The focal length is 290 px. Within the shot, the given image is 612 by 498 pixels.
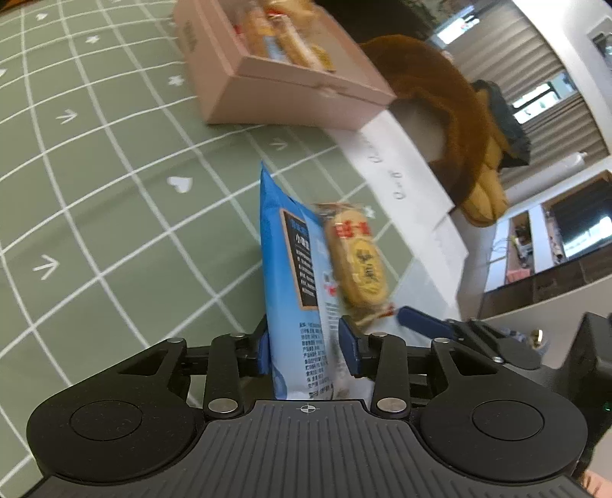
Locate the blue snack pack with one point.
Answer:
(295, 307)

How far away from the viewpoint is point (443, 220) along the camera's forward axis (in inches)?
15.16

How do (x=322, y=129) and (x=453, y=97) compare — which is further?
(x=453, y=97)

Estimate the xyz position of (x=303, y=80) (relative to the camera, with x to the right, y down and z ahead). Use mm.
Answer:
(-2, -137, 199)

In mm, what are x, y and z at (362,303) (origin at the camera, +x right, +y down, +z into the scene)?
(42, 37, 209)

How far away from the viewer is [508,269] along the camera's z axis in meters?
2.22

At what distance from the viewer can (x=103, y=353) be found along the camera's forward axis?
0.11 meters

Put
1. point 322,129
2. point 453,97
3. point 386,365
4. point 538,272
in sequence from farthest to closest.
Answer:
1. point 538,272
2. point 453,97
3. point 322,129
4. point 386,365

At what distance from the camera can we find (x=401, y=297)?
0.873 feet

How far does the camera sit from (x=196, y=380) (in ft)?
0.45

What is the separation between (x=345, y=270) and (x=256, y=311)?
0.07 metres

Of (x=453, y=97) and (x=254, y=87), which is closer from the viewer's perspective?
(x=254, y=87)

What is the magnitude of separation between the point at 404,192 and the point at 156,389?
341 mm

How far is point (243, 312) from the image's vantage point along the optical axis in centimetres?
17.0

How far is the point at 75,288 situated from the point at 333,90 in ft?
0.78

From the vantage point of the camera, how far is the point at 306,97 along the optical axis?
0.22m

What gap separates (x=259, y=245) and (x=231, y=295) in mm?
42

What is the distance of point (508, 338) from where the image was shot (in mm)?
190
